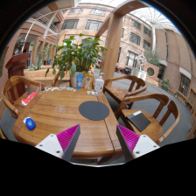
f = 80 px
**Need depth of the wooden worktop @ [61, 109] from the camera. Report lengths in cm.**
In camera coordinates, the wooden worktop @ [61, 109] has a depth of 45.7 centimetres.

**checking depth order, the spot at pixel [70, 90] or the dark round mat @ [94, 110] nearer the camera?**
In this photo, of the spot at pixel [70, 90] and the dark round mat @ [94, 110], the one closer to the camera is the dark round mat @ [94, 110].

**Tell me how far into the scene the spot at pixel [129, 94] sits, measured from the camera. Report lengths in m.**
From the lens, the spot at pixel [129, 94] is about 0.982 metres away.

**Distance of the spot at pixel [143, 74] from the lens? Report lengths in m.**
The spot at pixel [143, 74] lies at roughly 4.808 metres from the camera.

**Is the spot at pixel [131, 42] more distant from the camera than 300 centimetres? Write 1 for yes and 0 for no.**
1

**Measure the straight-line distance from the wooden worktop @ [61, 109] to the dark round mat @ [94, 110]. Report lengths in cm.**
Taking depth into account, the wooden worktop @ [61, 109] and the dark round mat @ [94, 110] are 21.8 centimetres apart.

